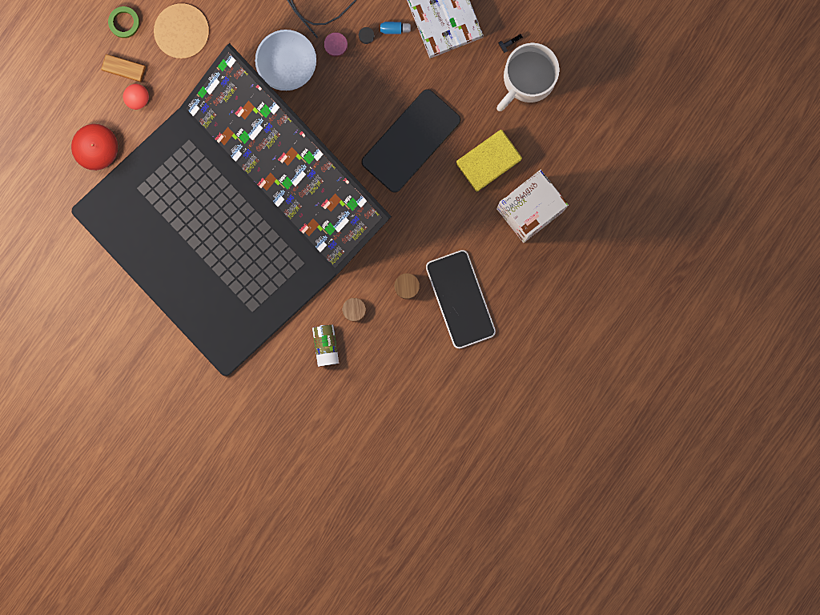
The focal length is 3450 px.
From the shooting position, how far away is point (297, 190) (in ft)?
17.33

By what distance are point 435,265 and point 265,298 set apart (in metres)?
0.27

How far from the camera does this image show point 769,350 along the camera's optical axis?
17.586 feet

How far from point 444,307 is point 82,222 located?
0.58 m

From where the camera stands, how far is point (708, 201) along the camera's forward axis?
5.37 m

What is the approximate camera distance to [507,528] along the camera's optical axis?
17.562ft

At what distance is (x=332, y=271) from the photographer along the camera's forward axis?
535.2 centimetres

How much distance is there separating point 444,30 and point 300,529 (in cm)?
80.5

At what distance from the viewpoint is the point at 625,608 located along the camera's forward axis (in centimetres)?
535.0

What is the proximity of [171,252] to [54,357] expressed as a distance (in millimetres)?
244

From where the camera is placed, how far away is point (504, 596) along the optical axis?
5350 millimetres

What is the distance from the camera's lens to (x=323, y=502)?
5.35 m

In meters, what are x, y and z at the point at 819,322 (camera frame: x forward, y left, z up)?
(5.361, -0.636, -0.023)

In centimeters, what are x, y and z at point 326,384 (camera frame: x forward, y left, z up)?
(535.9, 13.0, -12.0)
